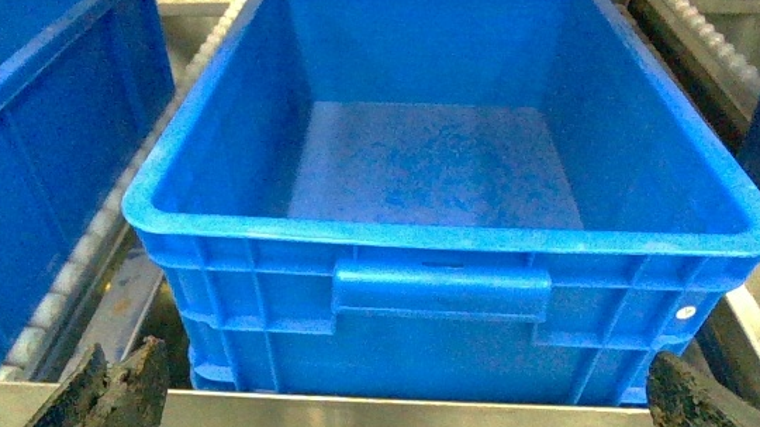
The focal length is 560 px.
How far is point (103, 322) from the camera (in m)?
0.433
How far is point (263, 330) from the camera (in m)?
0.318
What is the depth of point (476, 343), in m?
0.319
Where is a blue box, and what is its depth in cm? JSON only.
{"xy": [432, 182], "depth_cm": 57.4}
